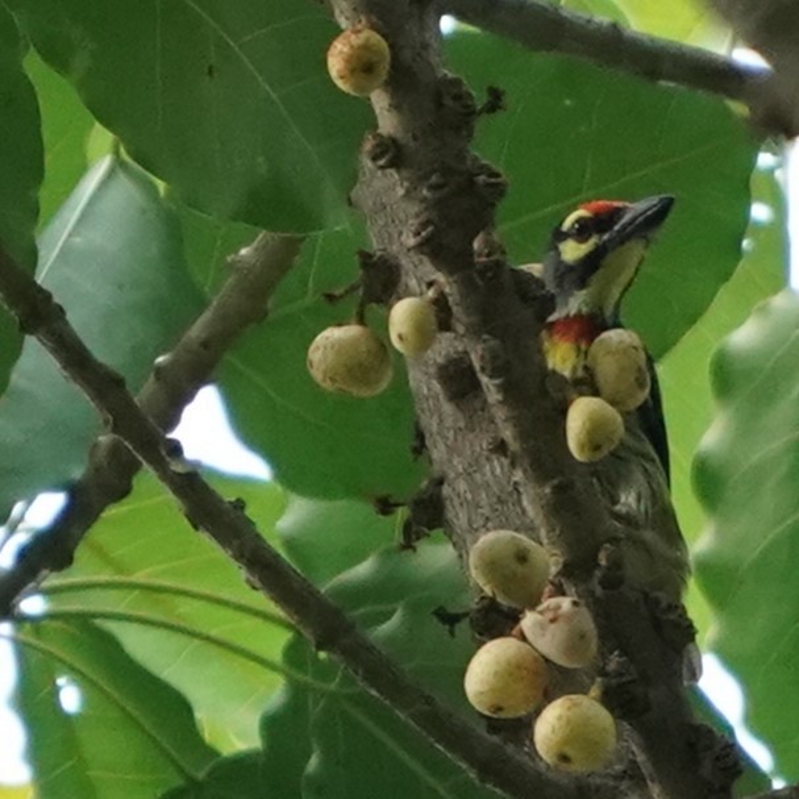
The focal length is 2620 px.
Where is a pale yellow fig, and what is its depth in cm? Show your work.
Pixel: (350, 361)
Edges: (309, 348), (391, 374)
Size in pixels = sqrt((391 - 309)**2 + (374 - 348)**2) = 86 px
True size ~ 1.7 cm
Depth = focal length * true size / size in pixels = 2620 * 1.7 / 86 = 51.8 cm
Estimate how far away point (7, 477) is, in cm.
59.9
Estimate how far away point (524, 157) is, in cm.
69.1
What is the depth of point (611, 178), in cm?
69.3
